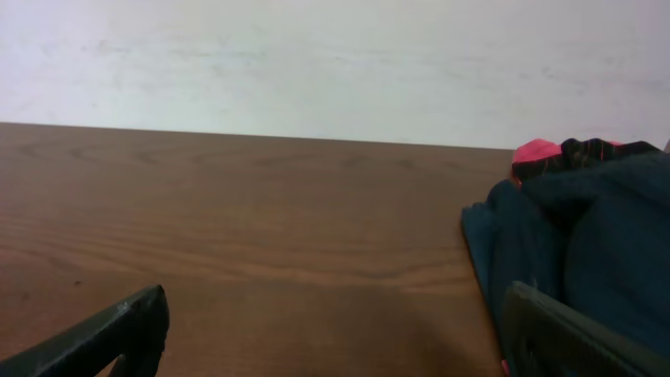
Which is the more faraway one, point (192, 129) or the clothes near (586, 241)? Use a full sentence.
Of point (192, 129) and the clothes near (586, 241), the more distant from the viewpoint is point (192, 129).
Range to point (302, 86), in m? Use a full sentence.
Measured from the camera, point (302, 86) is 0.577 meters away.
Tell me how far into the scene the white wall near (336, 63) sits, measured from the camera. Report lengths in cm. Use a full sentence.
The white wall near (336, 63) sits 55.5 centimeters from the camera.
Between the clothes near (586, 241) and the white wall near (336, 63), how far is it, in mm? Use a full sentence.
The white wall near (336, 63) and the clothes near (586, 241) sit about 418 millimeters from each other.
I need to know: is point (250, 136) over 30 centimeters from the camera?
Yes.
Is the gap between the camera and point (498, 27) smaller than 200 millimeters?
No.
